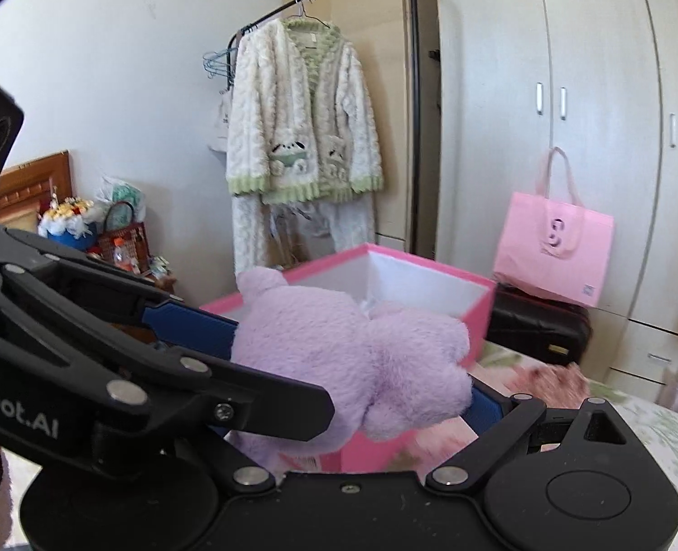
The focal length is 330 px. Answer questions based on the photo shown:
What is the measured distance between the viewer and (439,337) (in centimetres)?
12.7

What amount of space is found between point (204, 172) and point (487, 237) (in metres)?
1.234

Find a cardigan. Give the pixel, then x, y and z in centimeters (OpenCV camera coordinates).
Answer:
(299, 131), at (-12.4, -45.0, 98.0)

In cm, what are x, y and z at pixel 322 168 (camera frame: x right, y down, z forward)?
(-5.5, -35.5, 107.8)

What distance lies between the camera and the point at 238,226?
3.461 ft

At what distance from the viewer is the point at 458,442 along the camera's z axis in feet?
0.951

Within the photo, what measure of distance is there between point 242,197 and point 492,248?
0.804 metres

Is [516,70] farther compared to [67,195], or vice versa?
[67,195]

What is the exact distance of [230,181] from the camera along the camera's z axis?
3.084 feet

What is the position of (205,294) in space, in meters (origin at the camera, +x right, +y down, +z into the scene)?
(-0.661, 0.087, 1.585)

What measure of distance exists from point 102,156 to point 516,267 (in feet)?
5.078

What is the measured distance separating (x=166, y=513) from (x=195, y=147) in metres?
1.591

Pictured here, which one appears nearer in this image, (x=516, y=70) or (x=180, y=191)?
(x=516, y=70)

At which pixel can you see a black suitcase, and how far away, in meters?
[539, 330], 0.754 meters

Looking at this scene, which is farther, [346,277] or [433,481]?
[346,277]

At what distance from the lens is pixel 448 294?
429mm

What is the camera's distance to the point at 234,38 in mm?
1180

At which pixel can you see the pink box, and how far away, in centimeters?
[435, 271], 43.5 centimeters

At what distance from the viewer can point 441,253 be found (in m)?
1.117

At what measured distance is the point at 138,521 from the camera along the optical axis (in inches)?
1.40
